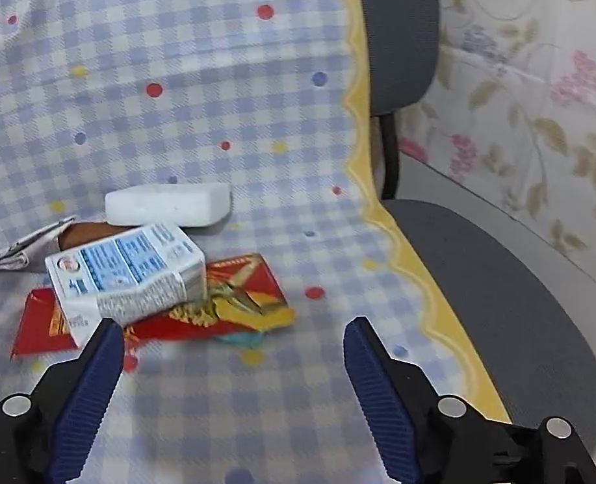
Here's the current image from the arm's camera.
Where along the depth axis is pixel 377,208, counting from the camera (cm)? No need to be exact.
The camera is 40 cm from pixel 377,208.

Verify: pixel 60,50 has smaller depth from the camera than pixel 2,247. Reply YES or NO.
YES

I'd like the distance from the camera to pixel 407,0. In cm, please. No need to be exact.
About 35 cm from the camera.

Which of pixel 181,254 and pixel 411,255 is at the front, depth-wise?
Going with pixel 181,254.

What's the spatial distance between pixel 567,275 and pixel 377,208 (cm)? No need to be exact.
Somewhere around 27 cm.

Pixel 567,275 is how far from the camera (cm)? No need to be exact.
42 cm or so.

